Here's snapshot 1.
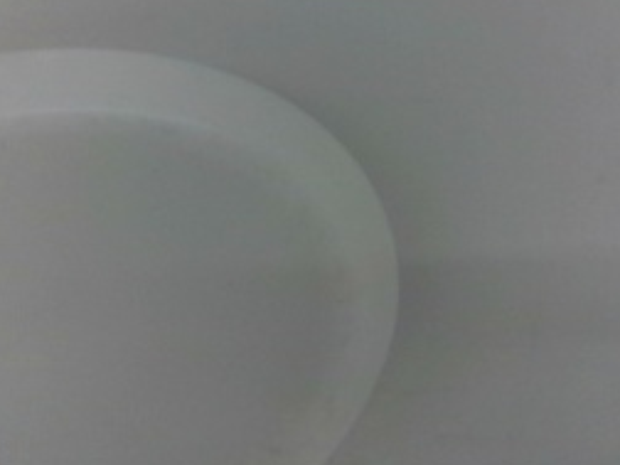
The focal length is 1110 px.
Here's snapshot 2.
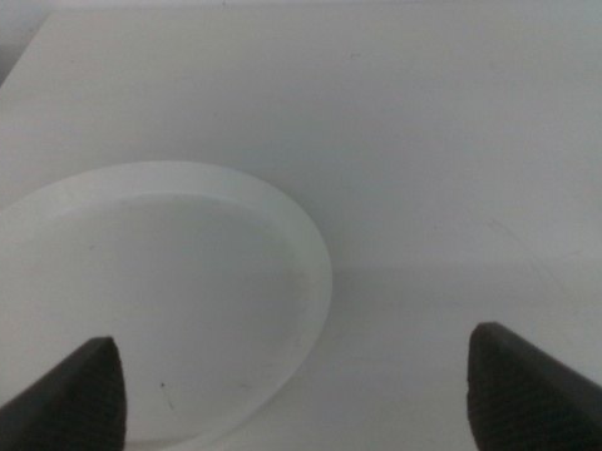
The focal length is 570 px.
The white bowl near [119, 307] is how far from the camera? around 10.9 in
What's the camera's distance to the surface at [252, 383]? around 9.6 in
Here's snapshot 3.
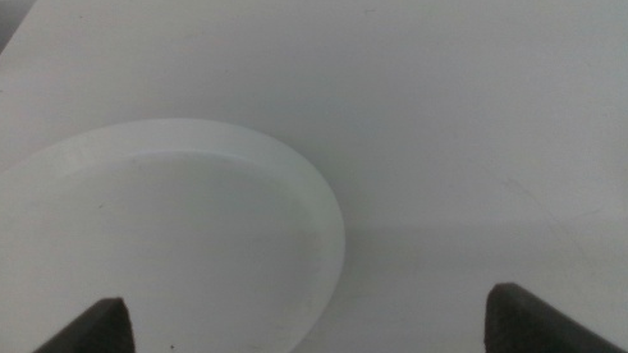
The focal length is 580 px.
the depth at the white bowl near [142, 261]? around 11.0 in
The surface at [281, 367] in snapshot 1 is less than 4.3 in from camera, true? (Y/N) N
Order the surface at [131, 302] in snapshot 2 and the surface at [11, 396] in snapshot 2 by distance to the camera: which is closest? the surface at [11, 396] in snapshot 2
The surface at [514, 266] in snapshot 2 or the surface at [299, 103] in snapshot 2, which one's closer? the surface at [514, 266] in snapshot 2
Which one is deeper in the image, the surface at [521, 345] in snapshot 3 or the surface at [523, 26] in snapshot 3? the surface at [523, 26] in snapshot 3
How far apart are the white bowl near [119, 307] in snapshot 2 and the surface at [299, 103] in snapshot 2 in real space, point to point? around 9.0 in
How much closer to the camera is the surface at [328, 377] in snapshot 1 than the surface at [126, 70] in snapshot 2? 8.6 in
